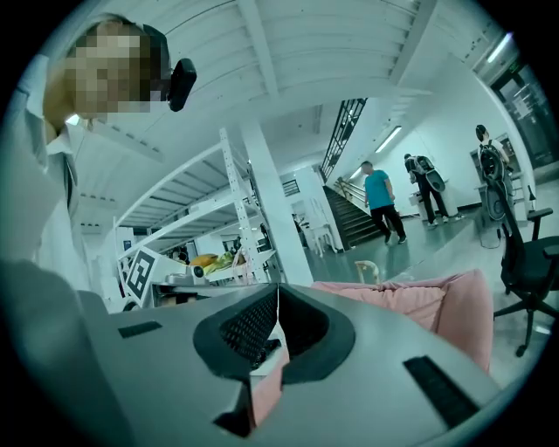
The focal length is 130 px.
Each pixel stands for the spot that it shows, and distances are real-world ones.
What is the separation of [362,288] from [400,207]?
4133 mm

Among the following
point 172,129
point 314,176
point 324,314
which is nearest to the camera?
point 324,314

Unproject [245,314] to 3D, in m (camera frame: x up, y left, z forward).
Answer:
(-0.056, 0.020, 0.067)

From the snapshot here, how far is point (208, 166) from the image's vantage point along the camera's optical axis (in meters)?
0.968

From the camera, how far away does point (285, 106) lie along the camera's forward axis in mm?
1343

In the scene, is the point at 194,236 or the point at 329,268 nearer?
the point at 194,236

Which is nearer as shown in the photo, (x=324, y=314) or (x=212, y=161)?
(x=324, y=314)

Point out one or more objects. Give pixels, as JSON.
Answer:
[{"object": "staircase", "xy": [353, 222]}, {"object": "armchair", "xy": [420, 300]}]

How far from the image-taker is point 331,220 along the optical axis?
305.3cm

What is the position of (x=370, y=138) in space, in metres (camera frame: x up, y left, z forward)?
(2.355, -2.604, 2.952)

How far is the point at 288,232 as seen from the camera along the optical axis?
1137 mm

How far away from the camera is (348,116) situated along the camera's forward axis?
2788 mm

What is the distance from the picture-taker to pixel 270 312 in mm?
93

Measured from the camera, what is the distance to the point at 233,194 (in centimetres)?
75.3

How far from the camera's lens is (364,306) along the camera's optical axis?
0.206 ft

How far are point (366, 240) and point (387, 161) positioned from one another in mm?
2445

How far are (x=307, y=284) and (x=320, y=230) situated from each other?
233.8 cm
